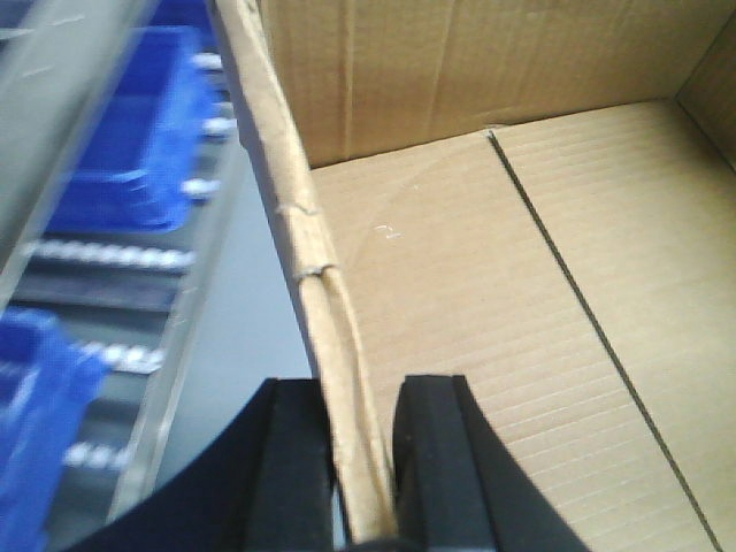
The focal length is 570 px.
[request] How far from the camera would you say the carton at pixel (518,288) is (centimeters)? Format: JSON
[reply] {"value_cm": 31.6}
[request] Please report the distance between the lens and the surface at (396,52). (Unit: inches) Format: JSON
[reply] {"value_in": 11.4}
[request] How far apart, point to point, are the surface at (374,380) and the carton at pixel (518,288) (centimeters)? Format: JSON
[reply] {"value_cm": 9.9}
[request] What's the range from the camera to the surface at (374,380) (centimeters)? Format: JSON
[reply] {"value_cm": 27.9}
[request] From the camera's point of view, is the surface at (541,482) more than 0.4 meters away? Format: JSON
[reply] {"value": false}
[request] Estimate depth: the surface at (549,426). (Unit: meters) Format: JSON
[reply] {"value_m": 0.279}
